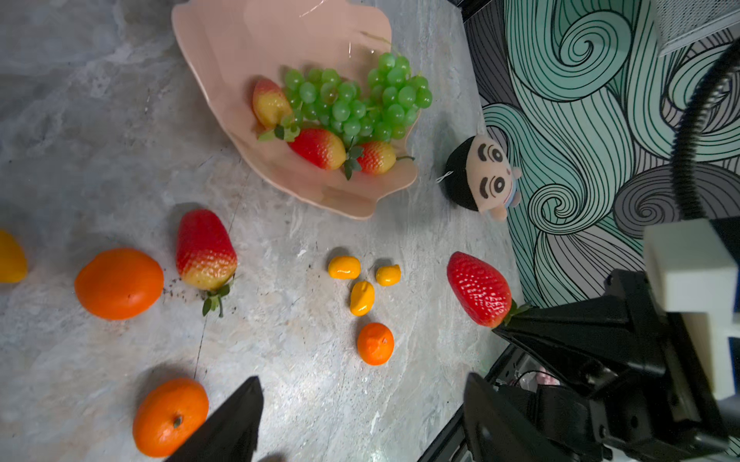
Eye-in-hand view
Question: From this vantage point, how far off is the red strawberry near x=479, y=284? Use millimeters. Tell me briefly.
Answer: 180 millimeters or so.

Question: what's the side-to-side gap from the fingers to the red strawberry near x=479, y=284
Use millimeters. Tell me briefly.
Answer: Estimate: 80 millimeters right.

